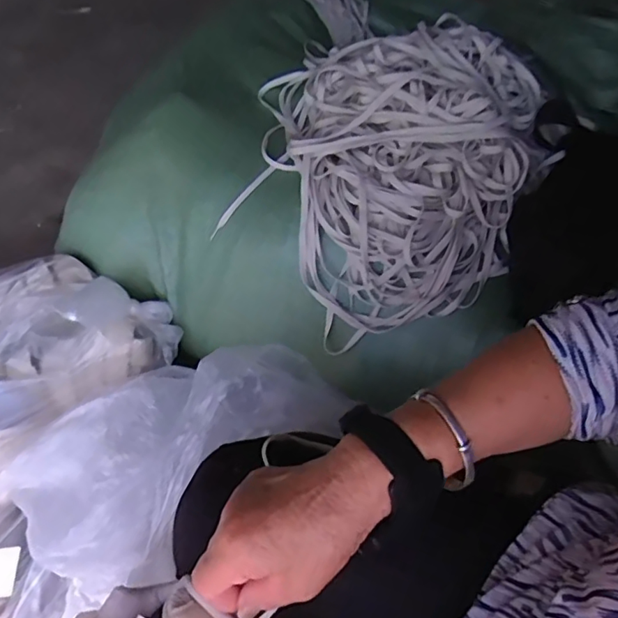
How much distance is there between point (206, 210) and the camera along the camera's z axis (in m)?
0.671

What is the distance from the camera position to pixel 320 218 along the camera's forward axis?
0.610m

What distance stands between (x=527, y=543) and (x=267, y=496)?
198mm

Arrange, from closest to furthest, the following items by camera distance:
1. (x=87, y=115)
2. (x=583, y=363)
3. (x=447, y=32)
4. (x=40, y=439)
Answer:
(x=583, y=363) < (x=40, y=439) < (x=447, y=32) < (x=87, y=115)

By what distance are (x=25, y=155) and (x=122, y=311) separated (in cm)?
67.9

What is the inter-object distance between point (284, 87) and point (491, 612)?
0.650 meters

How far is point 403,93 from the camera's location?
61.0 centimetres

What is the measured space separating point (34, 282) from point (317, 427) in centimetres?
42.5

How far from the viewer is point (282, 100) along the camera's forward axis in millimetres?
731

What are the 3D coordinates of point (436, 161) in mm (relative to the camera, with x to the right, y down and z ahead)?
(142, -163, 604)

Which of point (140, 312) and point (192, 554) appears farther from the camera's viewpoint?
point (140, 312)

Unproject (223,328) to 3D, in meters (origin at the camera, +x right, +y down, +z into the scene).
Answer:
(-0.110, 0.025, 0.698)

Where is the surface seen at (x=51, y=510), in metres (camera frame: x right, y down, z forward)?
(-0.244, 0.190, 0.511)

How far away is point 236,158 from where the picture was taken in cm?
68.4

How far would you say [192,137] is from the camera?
27.30 inches

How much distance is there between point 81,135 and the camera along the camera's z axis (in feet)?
3.724

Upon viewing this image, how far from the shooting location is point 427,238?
0.586 m

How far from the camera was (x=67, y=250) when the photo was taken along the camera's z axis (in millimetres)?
763

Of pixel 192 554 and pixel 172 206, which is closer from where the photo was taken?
pixel 192 554

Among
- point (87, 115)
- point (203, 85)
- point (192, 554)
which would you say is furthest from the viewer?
point (87, 115)

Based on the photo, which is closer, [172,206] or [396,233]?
[396,233]

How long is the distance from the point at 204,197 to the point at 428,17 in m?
0.843

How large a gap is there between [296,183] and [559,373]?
0.401 m
